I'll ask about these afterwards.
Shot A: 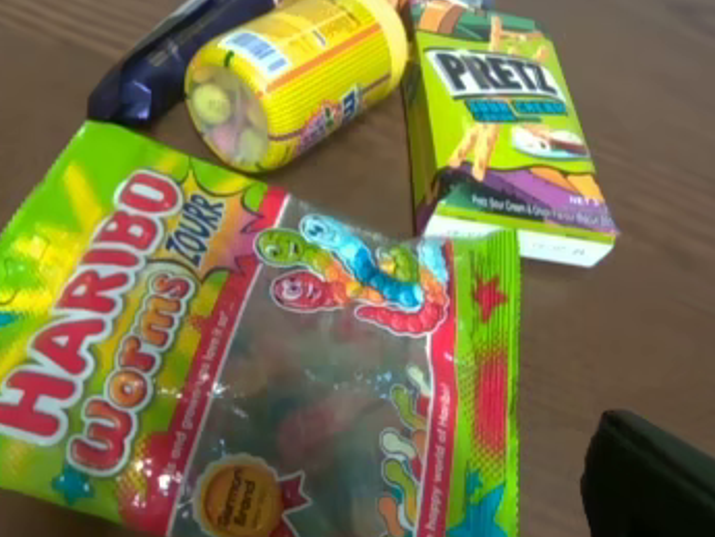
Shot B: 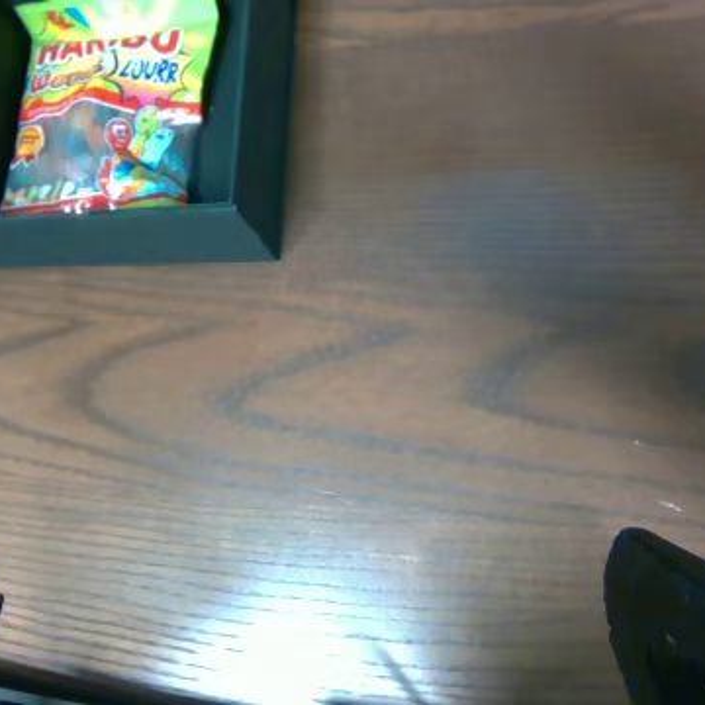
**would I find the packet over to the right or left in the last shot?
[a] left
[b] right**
[a] left

